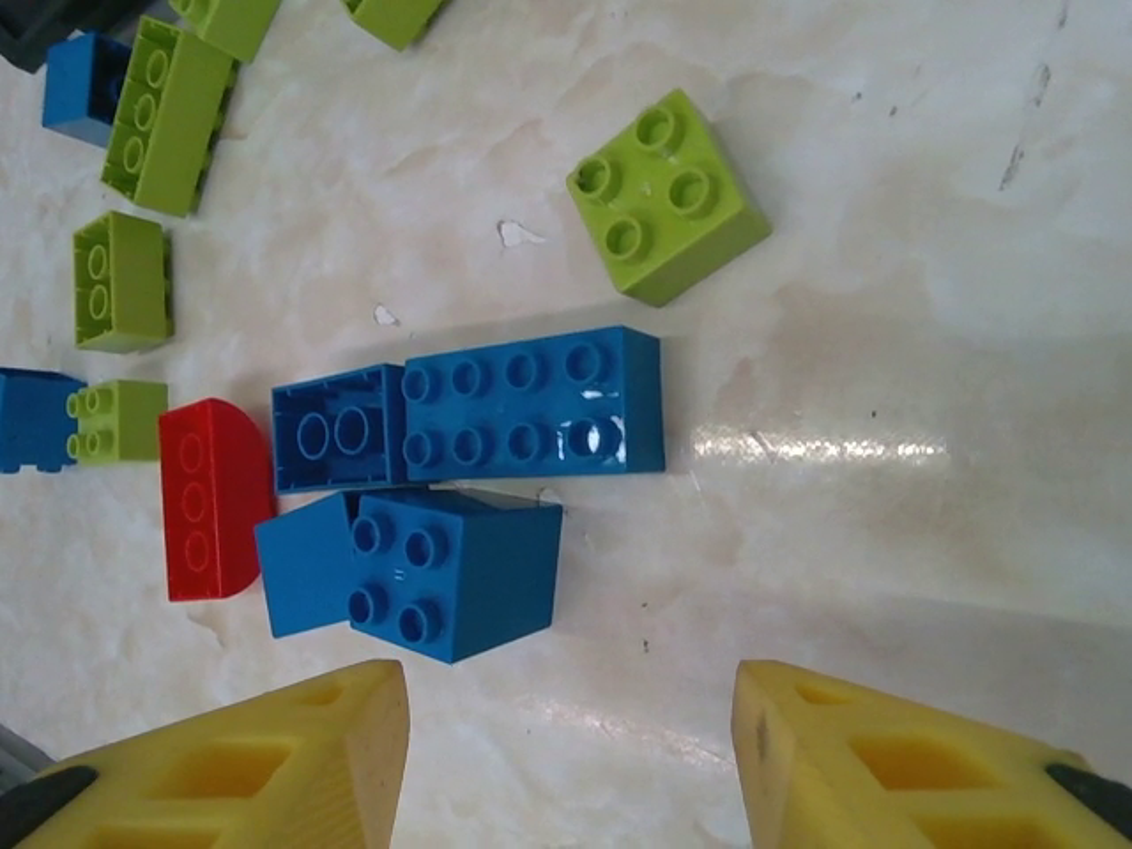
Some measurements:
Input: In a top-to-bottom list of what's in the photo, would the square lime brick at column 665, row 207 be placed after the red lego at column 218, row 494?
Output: no
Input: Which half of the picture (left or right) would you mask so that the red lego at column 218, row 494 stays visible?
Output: right
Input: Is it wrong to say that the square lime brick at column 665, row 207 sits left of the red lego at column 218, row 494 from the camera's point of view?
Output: yes
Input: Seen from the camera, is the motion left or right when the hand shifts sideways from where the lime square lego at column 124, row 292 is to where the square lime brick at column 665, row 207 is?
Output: right
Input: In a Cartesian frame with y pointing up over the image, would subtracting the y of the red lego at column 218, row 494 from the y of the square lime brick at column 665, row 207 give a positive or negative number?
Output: positive
